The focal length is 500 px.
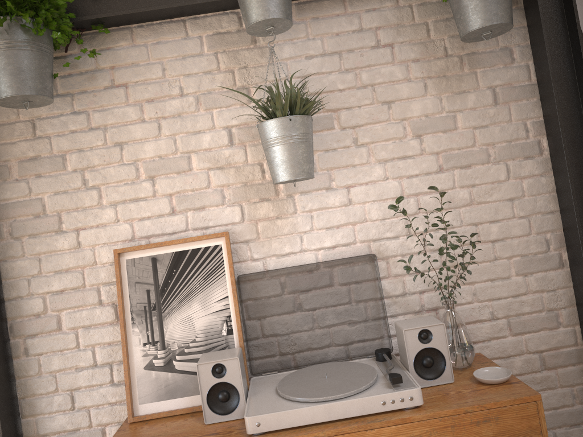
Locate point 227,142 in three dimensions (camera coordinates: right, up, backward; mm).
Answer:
(-236, 201, -1861)

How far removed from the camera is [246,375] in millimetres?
1693

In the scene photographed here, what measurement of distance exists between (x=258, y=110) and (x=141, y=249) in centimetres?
66

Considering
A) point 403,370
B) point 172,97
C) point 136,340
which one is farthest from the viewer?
point 172,97

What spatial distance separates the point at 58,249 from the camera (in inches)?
72.1

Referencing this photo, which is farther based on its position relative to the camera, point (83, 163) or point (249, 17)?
point (83, 163)

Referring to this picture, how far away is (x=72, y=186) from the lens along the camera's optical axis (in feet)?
6.04

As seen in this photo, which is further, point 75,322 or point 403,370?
point 75,322

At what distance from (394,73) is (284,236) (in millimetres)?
733

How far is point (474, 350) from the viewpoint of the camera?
5.53 ft

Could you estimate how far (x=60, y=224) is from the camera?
1835mm

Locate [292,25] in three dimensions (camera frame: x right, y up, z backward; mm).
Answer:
(3, 583, -1718)

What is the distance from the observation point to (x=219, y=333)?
1741 millimetres

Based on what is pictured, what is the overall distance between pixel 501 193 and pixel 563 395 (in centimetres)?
78

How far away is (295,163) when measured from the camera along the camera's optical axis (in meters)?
1.62

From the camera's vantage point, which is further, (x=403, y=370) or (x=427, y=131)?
(x=427, y=131)

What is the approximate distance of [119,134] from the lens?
6.08ft

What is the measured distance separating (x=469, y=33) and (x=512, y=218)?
69 cm

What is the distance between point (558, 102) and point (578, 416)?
1.15 meters

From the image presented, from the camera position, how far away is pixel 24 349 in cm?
182

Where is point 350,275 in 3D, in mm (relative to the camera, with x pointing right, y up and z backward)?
(215, -287, -1839)

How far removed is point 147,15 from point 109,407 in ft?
4.65

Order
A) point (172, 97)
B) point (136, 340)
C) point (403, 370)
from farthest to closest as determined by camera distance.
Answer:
point (172, 97)
point (136, 340)
point (403, 370)
